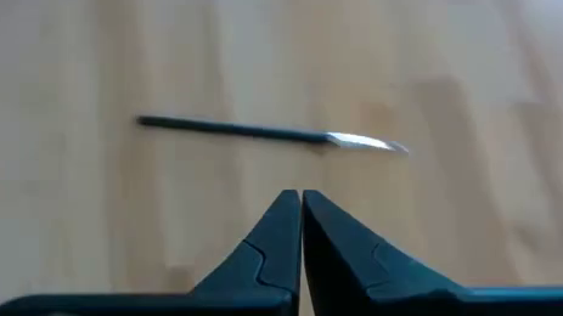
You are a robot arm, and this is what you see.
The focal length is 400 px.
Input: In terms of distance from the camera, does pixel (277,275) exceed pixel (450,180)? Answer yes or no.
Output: no
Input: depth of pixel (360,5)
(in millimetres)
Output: The estimated depth of pixel (360,5) from the camera is 237mm.
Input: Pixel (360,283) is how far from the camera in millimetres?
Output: The depth of pixel (360,283) is 63mm.
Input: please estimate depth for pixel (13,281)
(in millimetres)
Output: The distance between the lens and pixel (13,281) is 185mm.
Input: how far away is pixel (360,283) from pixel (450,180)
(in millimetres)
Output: The real-world distance between pixel (450,180) and pixel (360,283) is approximately 175mm.
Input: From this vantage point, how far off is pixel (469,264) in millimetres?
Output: Pixel (469,264) appears at a camera distance of 209mm.
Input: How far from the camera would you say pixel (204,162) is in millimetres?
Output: The depth of pixel (204,162) is 206mm.
